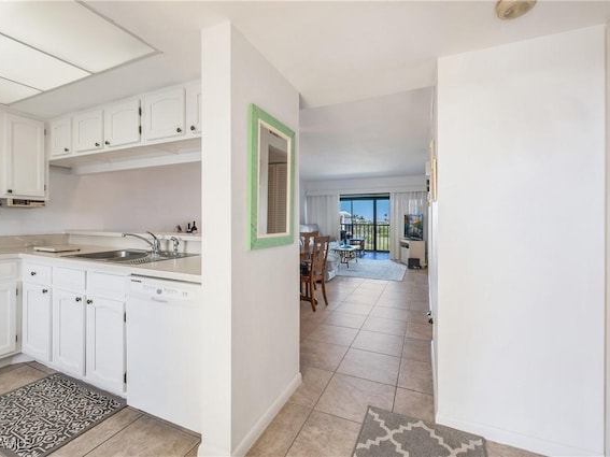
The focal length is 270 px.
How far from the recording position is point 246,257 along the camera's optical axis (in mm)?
1462

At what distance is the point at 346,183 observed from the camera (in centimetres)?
852

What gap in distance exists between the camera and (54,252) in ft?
7.68

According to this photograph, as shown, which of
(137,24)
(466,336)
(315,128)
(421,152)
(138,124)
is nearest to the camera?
(137,24)

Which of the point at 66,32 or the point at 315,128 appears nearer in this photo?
the point at 66,32

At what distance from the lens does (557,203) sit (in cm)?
143

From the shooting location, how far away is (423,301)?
422 cm

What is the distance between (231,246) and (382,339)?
2.23 m

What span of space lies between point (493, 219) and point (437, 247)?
0.34m

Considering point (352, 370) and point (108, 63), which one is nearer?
point (108, 63)

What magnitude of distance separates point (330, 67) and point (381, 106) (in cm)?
140

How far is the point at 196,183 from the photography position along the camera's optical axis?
4366 mm

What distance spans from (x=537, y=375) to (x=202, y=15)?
8.20 ft

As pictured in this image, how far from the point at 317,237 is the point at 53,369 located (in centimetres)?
304

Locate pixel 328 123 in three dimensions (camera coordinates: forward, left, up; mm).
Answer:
(3390, -294, 1308)

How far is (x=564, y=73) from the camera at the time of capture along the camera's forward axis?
141cm

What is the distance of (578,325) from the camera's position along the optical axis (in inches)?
55.7

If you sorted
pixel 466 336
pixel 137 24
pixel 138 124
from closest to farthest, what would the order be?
pixel 137 24 < pixel 466 336 < pixel 138 124

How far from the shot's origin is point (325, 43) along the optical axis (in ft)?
4.80

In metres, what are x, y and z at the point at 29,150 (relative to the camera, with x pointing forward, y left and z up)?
(2.60, 2.65, 0.76)

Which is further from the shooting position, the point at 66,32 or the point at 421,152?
the point at 421,152

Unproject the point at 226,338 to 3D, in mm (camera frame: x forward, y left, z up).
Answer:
(1345, 388, -543)

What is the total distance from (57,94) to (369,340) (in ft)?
11.6
